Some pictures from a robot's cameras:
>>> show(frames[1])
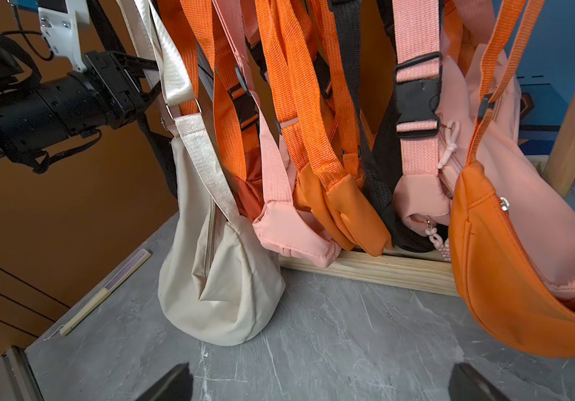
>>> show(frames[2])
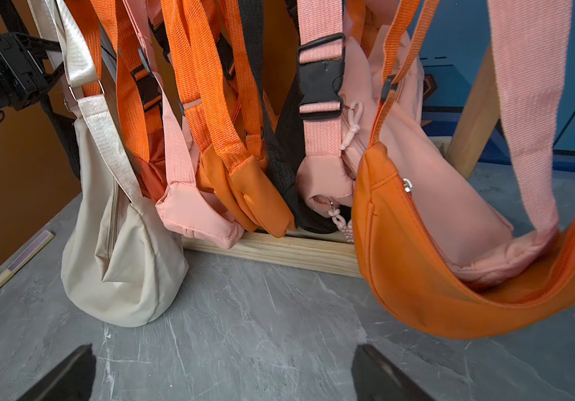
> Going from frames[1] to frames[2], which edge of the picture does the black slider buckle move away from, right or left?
right
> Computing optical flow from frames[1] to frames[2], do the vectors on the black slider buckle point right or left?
left
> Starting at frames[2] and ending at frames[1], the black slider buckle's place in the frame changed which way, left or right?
right
